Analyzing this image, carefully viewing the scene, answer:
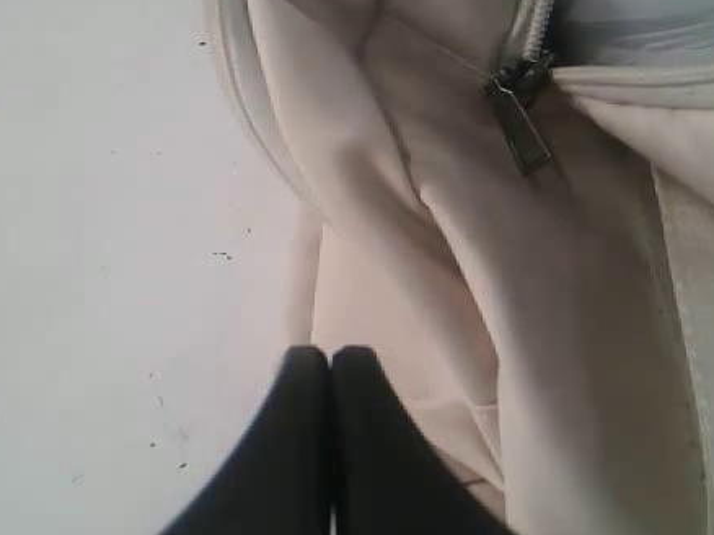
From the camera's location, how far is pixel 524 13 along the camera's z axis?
180mm

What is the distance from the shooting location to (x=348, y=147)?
0.167 meters

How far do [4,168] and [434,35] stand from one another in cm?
25.6

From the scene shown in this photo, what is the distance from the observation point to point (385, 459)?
0.285 ft

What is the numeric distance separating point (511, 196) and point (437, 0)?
48mm

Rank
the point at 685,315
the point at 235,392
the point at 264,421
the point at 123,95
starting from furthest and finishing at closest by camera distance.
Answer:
the point at 123,95
the point at 235,392
the point at 685,315
the point at 264,421

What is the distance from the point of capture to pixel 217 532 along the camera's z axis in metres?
0.073

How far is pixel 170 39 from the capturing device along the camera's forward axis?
0.425 meters

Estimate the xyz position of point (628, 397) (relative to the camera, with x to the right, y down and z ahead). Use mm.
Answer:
(55, 26, 169)

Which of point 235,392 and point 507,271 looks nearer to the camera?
point 507,271

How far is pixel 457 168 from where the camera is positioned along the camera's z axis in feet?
0.591

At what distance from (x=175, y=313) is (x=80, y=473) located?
0.212 ft

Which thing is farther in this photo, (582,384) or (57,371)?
(57,371)

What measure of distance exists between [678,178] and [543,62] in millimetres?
40

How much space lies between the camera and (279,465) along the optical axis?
0.085 meters

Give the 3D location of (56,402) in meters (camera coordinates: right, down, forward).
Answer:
(-0.103, 0.046, 0.276)

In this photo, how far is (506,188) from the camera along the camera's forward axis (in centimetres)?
18.6

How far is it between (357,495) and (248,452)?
1.4 cm

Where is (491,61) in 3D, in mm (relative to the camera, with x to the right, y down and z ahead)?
(32, -49, 188)

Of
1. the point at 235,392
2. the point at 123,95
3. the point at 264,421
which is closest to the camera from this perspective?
the point at 264,421

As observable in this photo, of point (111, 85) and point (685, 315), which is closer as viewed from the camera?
point (685, 315)

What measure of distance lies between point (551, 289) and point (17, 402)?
0.633ft

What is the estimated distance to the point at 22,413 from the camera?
0.274m
